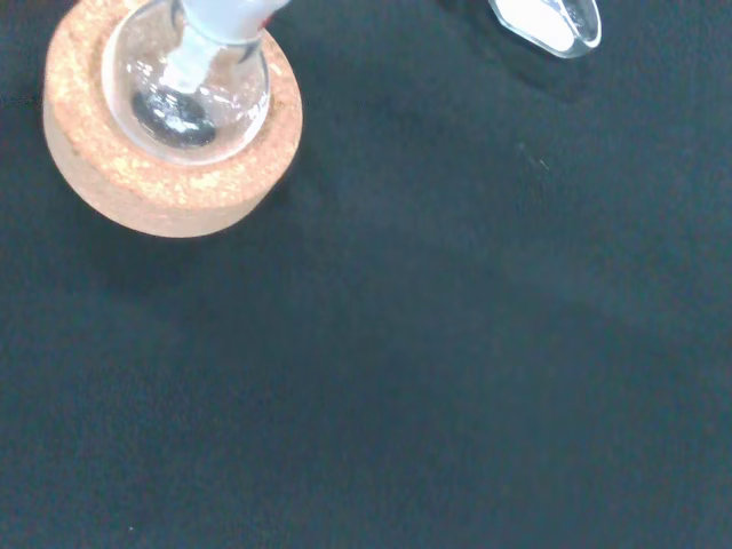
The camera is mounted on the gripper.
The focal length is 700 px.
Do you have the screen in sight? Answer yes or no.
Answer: no
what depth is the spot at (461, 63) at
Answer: 317 mm
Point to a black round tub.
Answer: I don't see a black round tub.
